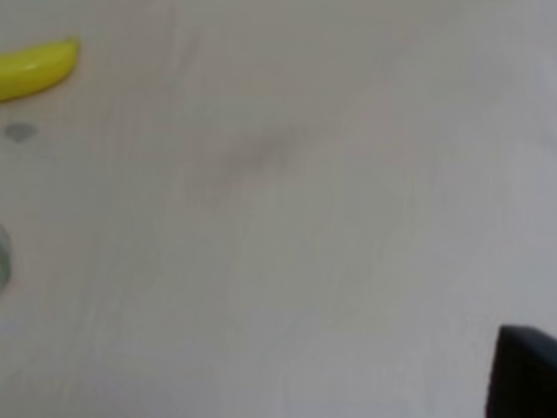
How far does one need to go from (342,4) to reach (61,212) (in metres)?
0.306

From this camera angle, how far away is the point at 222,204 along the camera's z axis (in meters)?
0.469

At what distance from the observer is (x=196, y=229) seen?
45.5 cm

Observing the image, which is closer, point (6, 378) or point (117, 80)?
point (6, 378)

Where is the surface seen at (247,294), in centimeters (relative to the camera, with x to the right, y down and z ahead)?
(-2.0, 5.4, 42.6)

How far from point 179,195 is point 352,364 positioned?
16.9 centimetres

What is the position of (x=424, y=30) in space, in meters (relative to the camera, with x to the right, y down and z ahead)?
(0.122, -0.150, 0.581)

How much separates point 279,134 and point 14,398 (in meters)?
0.257

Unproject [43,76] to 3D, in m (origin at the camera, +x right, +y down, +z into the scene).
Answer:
(-0.181, -0.102, 0.521)

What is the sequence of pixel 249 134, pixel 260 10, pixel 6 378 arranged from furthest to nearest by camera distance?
pixel 260 10, pixel 249 134, pixel 6 378

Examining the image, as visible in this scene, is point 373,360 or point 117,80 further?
point 117,80

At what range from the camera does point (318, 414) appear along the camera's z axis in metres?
0.380

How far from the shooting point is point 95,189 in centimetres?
47.4

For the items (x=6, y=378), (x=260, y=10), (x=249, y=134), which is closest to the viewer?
(x=6, y=378)

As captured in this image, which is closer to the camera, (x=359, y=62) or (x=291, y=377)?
(x=291, y=377)

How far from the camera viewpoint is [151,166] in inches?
19.18

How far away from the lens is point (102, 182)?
47.8 centimetres

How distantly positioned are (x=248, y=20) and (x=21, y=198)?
0.811 feet

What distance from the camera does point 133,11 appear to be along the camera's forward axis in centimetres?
59.0

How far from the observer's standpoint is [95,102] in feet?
1.721

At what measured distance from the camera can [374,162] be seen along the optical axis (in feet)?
1.620

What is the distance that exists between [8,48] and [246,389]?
356 millimetres

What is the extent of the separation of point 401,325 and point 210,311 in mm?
118
